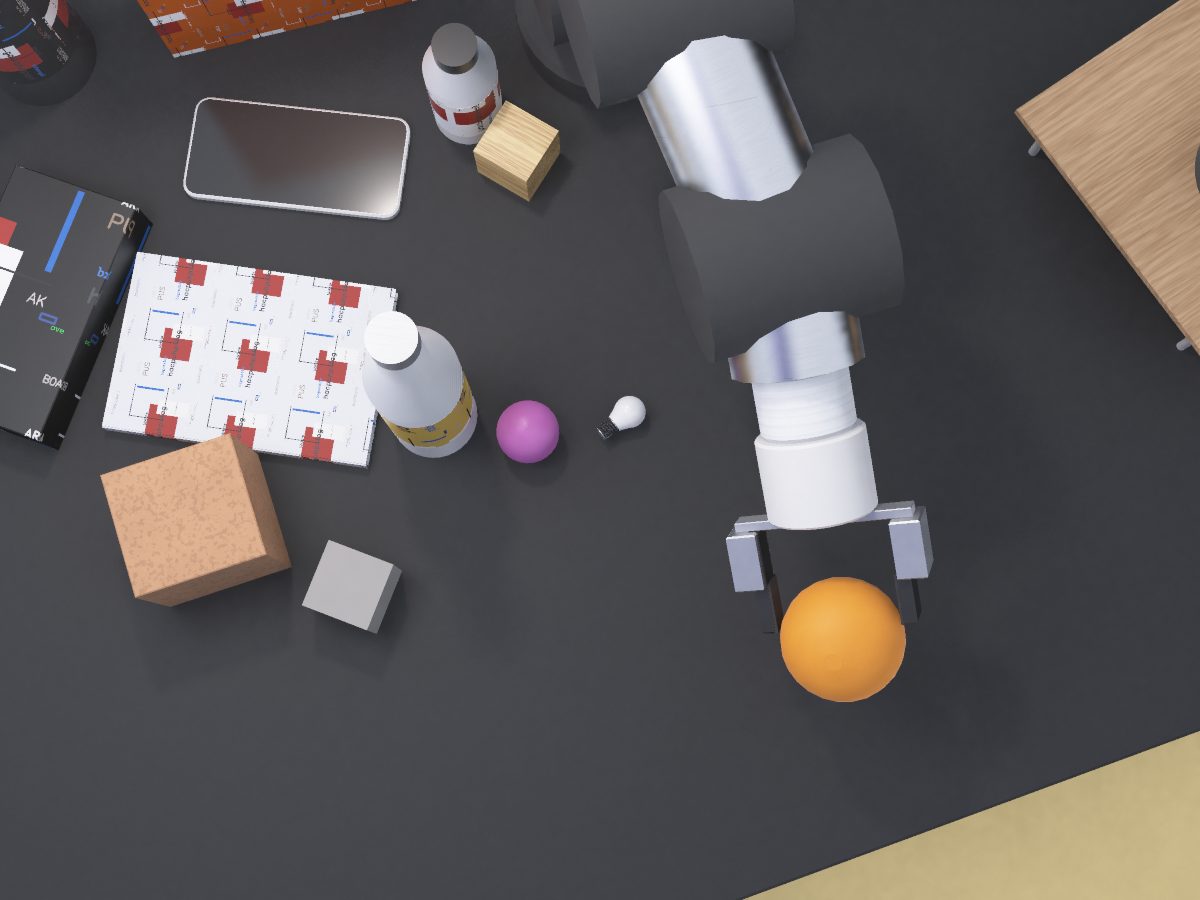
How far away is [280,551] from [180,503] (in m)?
0.082

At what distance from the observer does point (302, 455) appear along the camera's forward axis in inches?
43.21

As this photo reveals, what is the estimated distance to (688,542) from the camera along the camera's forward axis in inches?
43.26

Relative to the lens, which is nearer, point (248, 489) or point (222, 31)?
point (248, 489)

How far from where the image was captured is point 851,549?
3.602 feet

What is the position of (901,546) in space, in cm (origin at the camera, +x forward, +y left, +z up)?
(95.1, -17.9, -5.7)

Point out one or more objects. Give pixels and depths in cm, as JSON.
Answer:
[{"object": "ball", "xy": [527, 431], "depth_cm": 106.9}, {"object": "bottle", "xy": [461, 83], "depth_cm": 105.5}]

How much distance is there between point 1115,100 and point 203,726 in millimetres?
748

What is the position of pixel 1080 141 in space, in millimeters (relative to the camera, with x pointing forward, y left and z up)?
(1081, -324, 208)

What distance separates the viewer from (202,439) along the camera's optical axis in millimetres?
1098

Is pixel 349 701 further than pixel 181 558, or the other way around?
pixel 349 701

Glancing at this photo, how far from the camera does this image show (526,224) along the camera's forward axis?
3.728 feet

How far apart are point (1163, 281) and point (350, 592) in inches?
22.69

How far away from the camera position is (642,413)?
1.096 metres

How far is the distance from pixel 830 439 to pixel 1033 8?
42.9cm

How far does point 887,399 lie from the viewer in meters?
1.115

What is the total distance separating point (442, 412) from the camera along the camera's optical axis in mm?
980

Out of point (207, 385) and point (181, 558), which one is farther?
point (207, 385)
